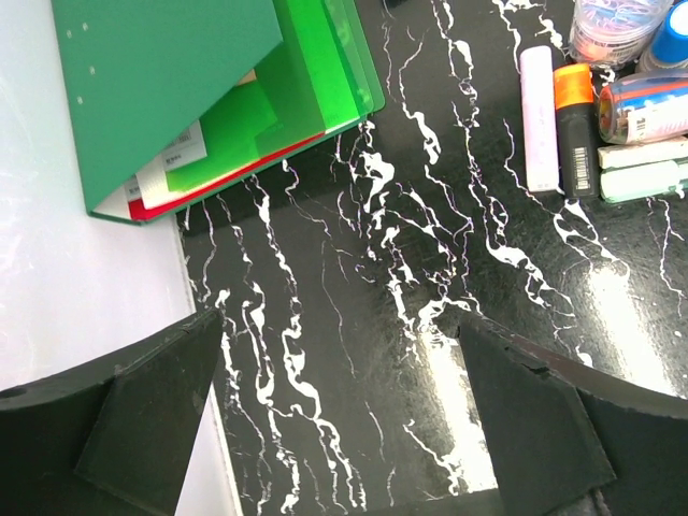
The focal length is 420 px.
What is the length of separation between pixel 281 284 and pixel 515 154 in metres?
0.247

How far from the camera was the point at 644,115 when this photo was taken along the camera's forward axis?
285 mm

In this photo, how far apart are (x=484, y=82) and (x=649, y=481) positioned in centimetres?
37.1

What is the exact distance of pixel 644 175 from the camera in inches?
12.10

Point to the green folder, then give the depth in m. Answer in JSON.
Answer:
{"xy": [162, 75], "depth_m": 0.354}

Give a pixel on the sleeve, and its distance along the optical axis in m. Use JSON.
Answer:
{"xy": [334, 75], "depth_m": 0.416}

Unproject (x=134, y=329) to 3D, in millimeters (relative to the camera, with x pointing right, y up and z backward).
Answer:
(-214, -69, -424)

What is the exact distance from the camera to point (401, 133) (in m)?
0.391

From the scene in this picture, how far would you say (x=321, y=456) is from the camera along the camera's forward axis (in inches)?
15.36

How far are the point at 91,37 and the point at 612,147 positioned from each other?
0.493 m

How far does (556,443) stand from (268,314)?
14.23 inches

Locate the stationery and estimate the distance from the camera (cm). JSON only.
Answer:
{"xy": [576, 117], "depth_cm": 32.6}

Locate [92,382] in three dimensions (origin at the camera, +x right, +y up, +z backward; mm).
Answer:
(-48, -23, -78)

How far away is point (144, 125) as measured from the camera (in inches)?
14.54

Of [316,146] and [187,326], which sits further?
[316,146]

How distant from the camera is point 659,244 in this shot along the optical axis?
311 mm

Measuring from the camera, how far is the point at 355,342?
0.389 meters

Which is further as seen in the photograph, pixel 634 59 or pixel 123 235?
pixel 123 235

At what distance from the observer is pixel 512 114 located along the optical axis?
35.8 centimetres

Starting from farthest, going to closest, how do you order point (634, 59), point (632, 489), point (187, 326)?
point (634, 59), point (187, 326), point (632, 489)
